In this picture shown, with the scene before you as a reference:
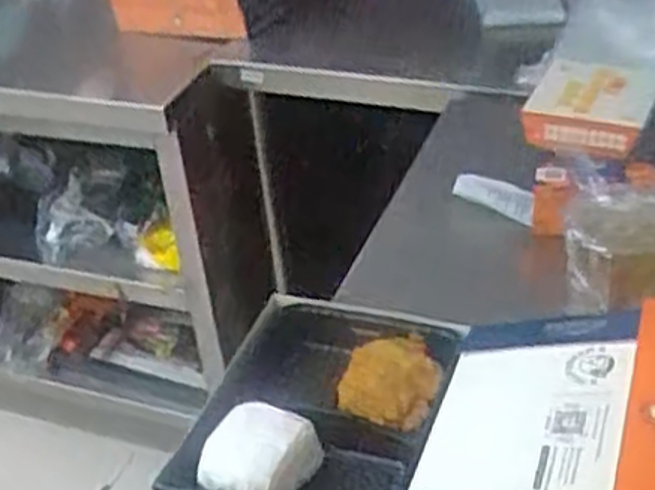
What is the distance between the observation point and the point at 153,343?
1.591 meters

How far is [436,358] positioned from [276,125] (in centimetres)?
61.0

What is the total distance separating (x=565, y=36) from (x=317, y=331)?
26.30 inches

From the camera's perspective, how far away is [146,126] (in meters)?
1.180

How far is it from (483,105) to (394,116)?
0.358 feet

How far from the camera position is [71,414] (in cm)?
165.8

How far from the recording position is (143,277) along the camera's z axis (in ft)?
4.553

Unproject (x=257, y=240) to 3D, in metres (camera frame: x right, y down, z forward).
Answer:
(-0.105, -0.006, 1.422)

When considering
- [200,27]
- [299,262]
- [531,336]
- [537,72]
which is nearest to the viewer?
[531,336]

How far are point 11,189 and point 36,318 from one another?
0.250 metres

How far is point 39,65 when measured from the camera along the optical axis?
5.052ft

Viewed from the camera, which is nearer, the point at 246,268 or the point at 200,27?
the point at 200,27

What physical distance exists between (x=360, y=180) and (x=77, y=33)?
1.786ft

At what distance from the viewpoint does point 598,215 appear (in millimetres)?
745

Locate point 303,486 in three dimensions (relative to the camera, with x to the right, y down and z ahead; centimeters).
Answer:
(-1.7, 16.8, 65.5)

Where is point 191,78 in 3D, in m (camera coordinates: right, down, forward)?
(-0.193, -0.233, 1.355)

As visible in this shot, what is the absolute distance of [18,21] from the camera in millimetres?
1524

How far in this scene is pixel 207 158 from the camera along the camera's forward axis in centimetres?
134.8

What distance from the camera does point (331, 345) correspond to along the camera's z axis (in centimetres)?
79.8

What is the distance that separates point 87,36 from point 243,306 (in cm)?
48.7

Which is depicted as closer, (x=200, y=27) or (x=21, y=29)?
(x=200, y=27)

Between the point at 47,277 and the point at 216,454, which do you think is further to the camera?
the point at 47,277

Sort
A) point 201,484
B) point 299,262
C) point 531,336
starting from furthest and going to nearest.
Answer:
point 299,262, point 531,336, point 201,484
